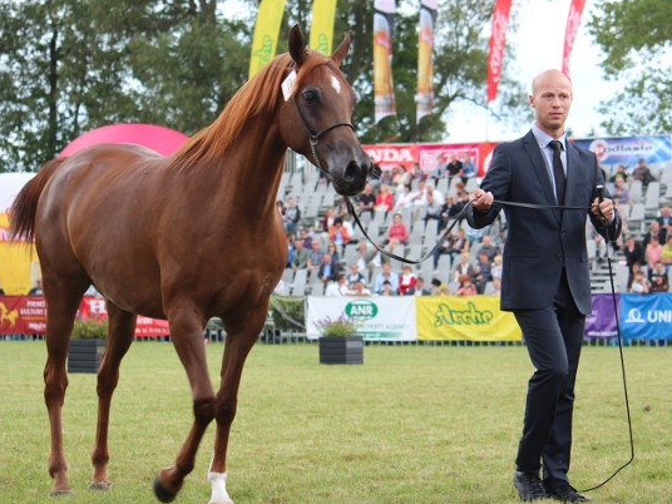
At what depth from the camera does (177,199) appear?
19.7 feet

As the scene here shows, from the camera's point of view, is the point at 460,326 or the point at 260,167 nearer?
the point at 260,167

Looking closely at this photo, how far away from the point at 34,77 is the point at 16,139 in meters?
3.19

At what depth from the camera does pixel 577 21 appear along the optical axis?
29675mm

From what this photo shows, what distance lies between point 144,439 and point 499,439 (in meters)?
2.86

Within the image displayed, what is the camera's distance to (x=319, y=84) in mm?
5512

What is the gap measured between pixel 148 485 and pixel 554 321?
272 cm

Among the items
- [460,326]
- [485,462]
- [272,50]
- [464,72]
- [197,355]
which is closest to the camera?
[197,355]

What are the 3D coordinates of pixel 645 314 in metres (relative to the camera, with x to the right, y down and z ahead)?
(6.31, 1.27, 21.23)

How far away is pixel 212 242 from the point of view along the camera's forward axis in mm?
5753

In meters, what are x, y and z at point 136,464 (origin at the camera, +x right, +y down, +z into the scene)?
(-1.40, 1.49, 7.34)

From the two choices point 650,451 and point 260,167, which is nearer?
point 260,167

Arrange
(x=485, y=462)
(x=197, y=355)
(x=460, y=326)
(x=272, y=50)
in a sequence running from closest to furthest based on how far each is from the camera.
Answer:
(x=197, y=355) < (x=485, y=462) < (x=460, y=326) < (x=272, y=50)

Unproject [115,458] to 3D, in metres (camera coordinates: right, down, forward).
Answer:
(-1.60, 1.50, 7.61)

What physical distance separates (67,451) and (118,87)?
42912 mm

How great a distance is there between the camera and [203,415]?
5.73 meters

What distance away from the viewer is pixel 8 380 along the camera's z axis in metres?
14.0

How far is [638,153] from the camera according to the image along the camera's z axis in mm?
28374

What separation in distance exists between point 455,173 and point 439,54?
67.3 feet

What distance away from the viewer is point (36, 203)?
785 cm

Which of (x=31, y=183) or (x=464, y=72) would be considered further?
(x=464, y=72)

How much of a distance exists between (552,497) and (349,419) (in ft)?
12.9

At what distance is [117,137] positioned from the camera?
85.0ft
